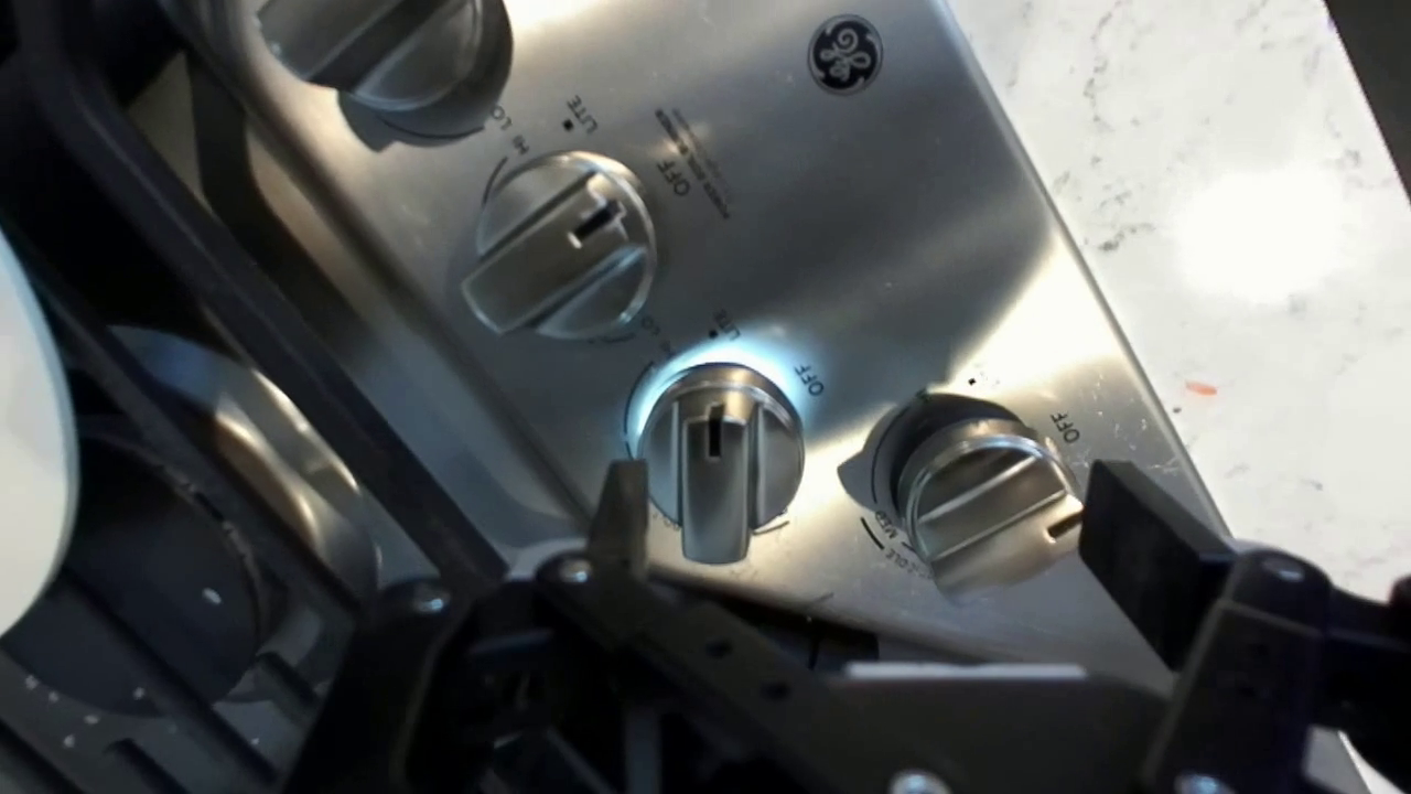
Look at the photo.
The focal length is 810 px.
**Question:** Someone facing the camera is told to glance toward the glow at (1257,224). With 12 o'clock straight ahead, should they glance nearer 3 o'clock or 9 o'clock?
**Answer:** 9 o'clock

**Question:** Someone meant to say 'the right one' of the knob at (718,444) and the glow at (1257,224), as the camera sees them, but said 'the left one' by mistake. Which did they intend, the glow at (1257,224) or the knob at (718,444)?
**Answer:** the glow

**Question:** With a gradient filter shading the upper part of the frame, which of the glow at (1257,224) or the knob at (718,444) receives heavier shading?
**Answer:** the glow

